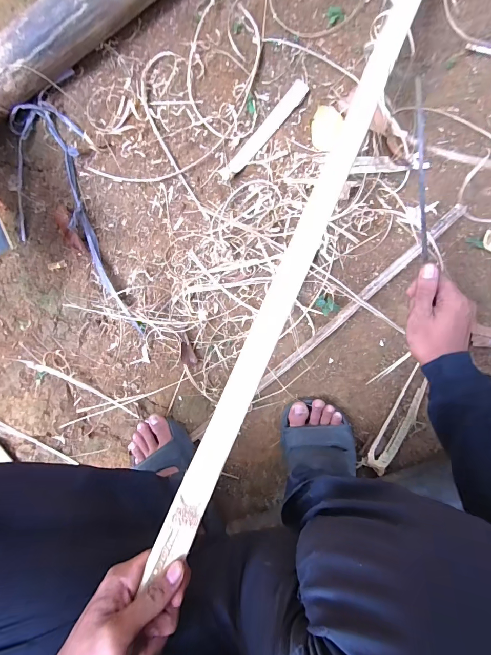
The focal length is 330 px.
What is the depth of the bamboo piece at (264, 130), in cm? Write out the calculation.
Endpoints: (305, 83), (224, 181)
Physical size: about 20.1 cm
Size in pixels = sqrt((305 - 224)^2 + (181 - 83)^2) = 127 px
Distance = focal length * physical size / size in pixels = 330 * 20.1 / 127 = 52.2 cm
